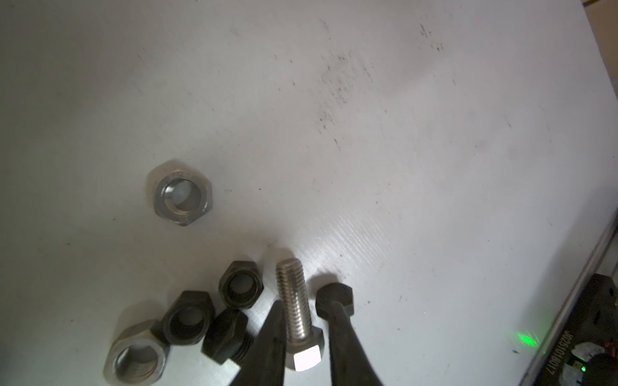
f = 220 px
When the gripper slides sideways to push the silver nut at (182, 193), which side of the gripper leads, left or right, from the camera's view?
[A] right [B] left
[B] left

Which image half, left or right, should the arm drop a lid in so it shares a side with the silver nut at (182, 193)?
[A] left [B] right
[A] left

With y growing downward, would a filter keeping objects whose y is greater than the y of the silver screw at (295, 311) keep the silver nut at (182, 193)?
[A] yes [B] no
[B] no

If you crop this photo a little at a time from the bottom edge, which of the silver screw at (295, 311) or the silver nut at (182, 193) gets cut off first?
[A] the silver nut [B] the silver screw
[B] the silver screw

